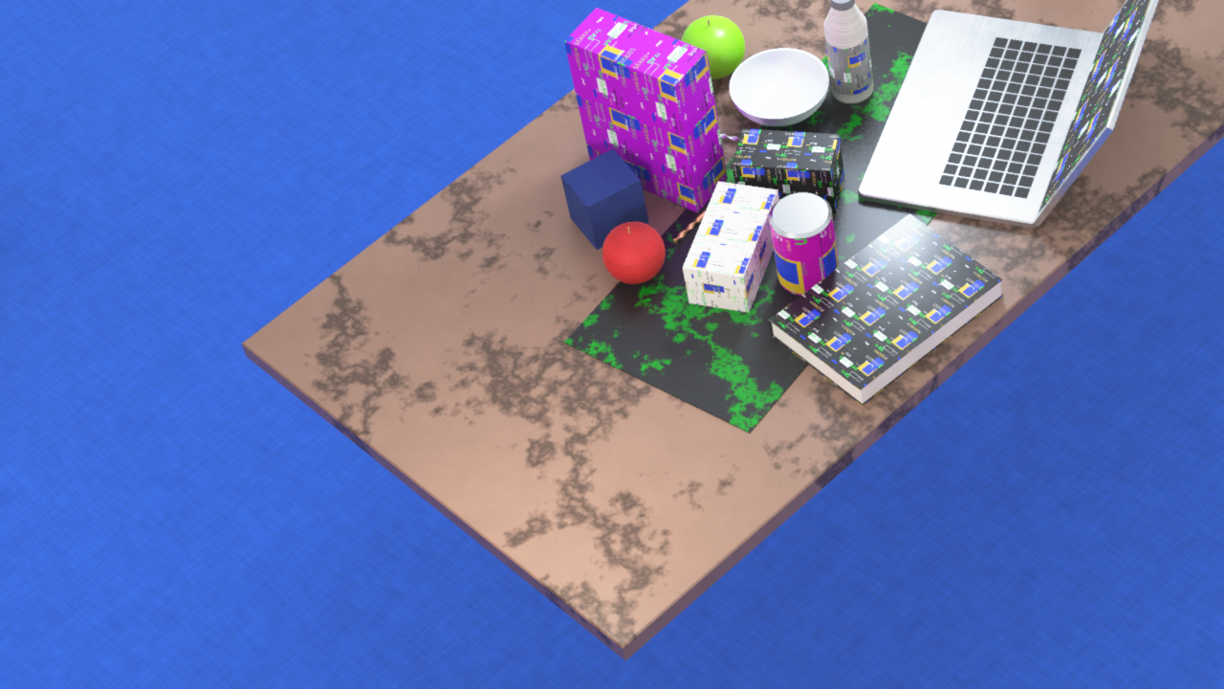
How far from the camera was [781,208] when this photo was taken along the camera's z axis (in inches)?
132.97

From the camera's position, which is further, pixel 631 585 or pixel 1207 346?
pixel 1207 346

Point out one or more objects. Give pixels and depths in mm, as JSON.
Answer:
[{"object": "book", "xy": [885, 308], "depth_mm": 3360}]

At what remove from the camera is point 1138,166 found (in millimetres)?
3491

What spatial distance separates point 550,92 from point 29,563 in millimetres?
1225

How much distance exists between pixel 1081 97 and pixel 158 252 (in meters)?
1.87

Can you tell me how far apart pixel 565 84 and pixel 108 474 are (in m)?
1.06

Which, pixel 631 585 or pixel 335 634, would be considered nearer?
pixel 631 585

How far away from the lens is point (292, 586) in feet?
14.22

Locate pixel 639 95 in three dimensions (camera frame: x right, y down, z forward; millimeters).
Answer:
(33, -299, 3439)

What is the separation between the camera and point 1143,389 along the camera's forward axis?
4.34 meters

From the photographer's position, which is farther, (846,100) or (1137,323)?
(1137,323)

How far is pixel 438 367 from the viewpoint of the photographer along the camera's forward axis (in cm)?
344.3

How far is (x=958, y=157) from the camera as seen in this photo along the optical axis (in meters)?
3.52

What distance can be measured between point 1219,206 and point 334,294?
1664mm

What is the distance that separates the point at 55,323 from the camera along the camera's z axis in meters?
4.76

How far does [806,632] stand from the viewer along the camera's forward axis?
414.3 centimetres

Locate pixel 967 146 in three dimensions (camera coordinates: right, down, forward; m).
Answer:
(0.438, -0.244, 3.534)
